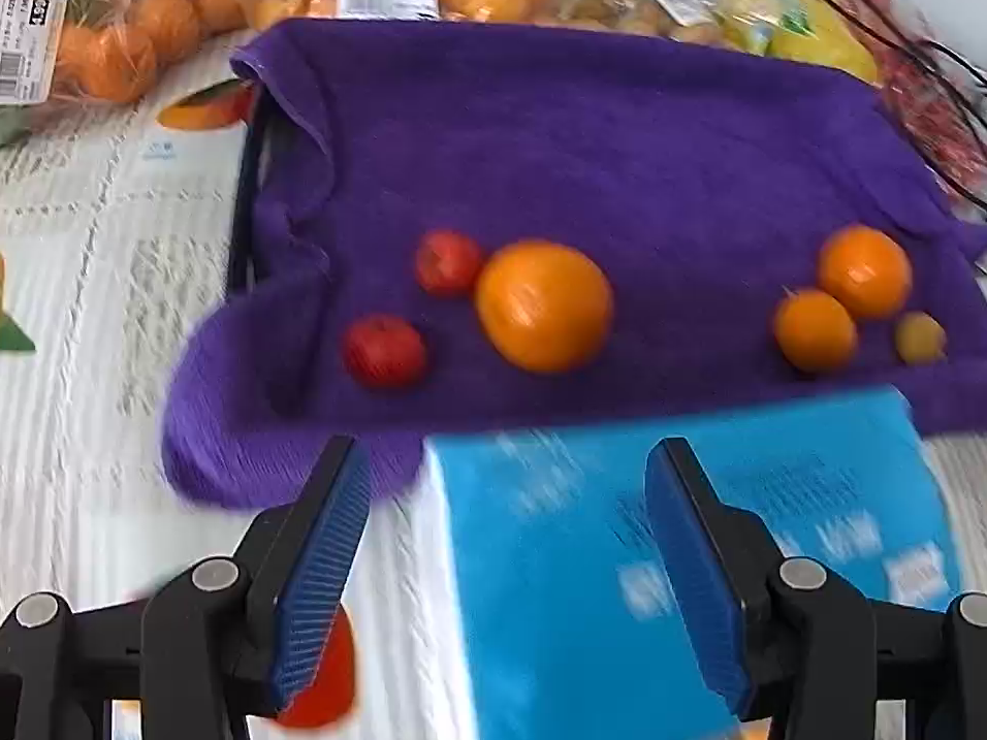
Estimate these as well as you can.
* **required jaw opening for the red fruit at (x=383, y=354):** 2.7 cm
* **est. distance the red fruit at (x=383, y=354) to the blue tissue pack at (x=561, y=666):** 10.9 cm
* **more distant of the blue tissue pack at (x=561, y=666) / the small yellow fruit at (x=922, y=340):** the small yellow fruit
* **farther item, the purple towel at (x=704, y=172) vs the red fruit at (x=383, y=354):** the purple towel
